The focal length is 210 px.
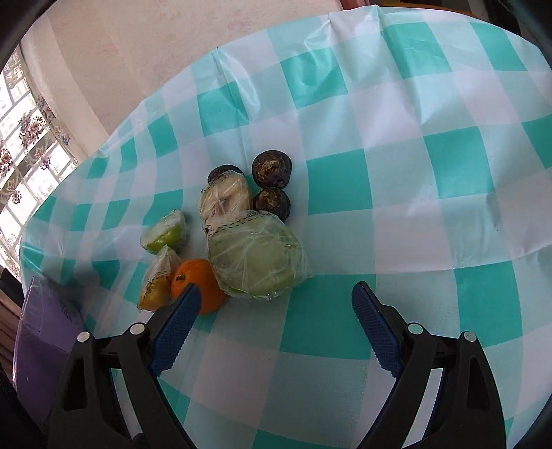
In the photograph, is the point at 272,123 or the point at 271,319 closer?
the point at 271,319

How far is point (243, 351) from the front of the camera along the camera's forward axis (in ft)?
0.416

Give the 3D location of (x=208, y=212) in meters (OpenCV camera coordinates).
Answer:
(-0.067, -0.016, 0.200)

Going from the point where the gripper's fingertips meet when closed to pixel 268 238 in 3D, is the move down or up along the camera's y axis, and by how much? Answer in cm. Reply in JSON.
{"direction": "up", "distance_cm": 3.1}

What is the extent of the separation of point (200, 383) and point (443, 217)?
21.8cm

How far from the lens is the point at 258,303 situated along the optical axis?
148mm

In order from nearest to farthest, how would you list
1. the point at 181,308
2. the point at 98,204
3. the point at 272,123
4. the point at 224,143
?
the point at 181,308 → the point at 272,123 → the point at 224,143 → the point at 98,204

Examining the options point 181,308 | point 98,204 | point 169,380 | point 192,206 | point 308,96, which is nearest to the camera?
point 181,308

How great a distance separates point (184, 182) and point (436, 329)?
0.305 meters

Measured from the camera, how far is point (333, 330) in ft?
0.380

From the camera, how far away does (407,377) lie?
0.145 feet

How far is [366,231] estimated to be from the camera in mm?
151

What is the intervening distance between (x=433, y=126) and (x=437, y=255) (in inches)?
4.29

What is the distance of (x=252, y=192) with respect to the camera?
0.659 feet

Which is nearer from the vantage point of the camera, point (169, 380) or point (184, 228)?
point (169, 380)

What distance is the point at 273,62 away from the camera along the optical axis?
170 mm

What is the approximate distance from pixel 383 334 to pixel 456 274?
0.080m

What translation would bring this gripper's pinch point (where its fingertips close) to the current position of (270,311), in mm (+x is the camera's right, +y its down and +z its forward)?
(-6, 20, 11)

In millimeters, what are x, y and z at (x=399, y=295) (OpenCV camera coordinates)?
(76, 41, 112)

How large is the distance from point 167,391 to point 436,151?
0.295m

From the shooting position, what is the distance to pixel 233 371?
0.119 m

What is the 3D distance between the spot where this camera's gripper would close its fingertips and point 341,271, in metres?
0.044

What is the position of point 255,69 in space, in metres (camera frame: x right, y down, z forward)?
(-0.024, -0.171, 0.180)

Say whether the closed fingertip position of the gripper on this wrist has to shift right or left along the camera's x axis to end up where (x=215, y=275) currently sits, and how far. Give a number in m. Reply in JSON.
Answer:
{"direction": "left", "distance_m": 0.041}

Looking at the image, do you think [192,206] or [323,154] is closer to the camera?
[323,154]

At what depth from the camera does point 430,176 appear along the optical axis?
13.3cm

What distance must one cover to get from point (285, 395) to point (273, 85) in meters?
0.263
